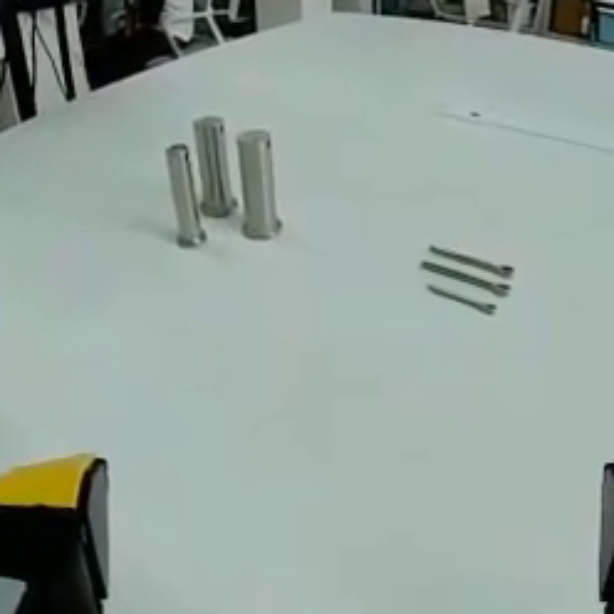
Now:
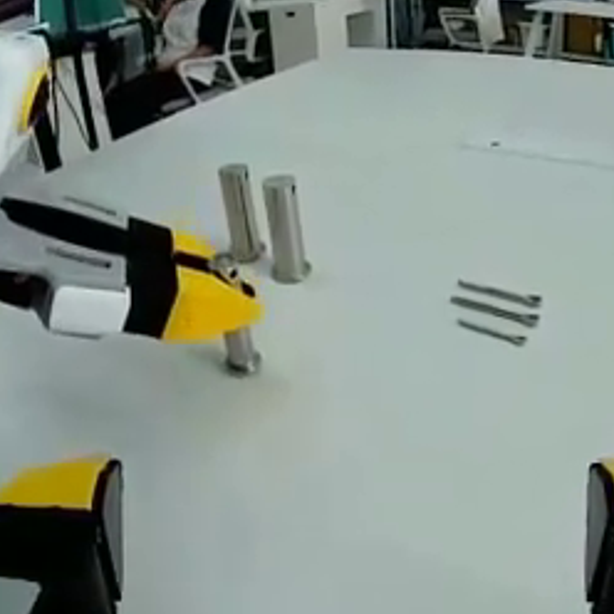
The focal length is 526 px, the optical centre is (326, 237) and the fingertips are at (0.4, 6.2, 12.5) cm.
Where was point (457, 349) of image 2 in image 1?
[427, 316]
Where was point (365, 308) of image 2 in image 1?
[335, 268]
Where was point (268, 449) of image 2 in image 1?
[234, 410]
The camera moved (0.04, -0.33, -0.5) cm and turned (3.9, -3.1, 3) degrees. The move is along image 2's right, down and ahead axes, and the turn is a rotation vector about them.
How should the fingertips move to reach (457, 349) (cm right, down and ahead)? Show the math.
In image 1: (427, 316)
Lens distortion: small
With the camera's turn undone = (427, 316) rotated by (-3.9, 3.1, -3) degrees = (463, 348)
Disparity in x = 463 - 457 = 6 px, too small to triangulate
Depth by eye ≈ 25.8 cm
Right of the camera ≈ 6.7 cm
Down from the camera ≈ 5.7 cm
Offset = (right, down, depth) - fingertips = (6.7, 5.7, 25.8) - (0.4, 6.2, 12.5) = (6.3, -0.5, 13.3) cm
Between the fingers? no
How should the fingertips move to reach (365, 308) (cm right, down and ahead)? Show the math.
In image 1: (335, 268)
Lens distortion: small
With the camera's turn undone = (335, 268) rotated by (-3.9, 3.1, -3) degrees = (366, 303)
Disparity in y = 303 - 308 = -5 px, too small to triangulate
Depth by eye ≈ 29.7 cm
Right of the camera = (x - centre x) · depth / focal length = (365 - 326) · 29.7 / 526 = 2.2 cm
Down from the camera = (y - centre y) · depth / focal length = (308 - 237) · 29.7 / 526 = 4.0 cm
Offset = (right, down, depth) - fingertips = (2.2, 4.0, 29.7) - (0.4, 6.2, 12.5) = (1.8, -2.2, 17.2) cm
Between the fingers? no
